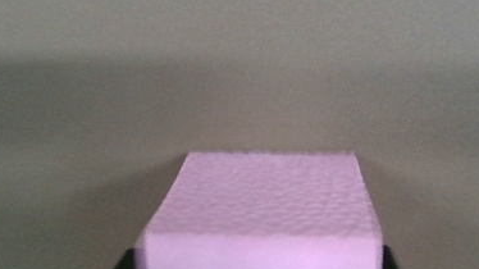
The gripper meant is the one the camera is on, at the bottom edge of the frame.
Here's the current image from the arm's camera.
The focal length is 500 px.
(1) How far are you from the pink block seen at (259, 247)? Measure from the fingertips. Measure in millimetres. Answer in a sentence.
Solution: The distance separating the pink block seen at (259, 247) from the fingertips is 42 mm.
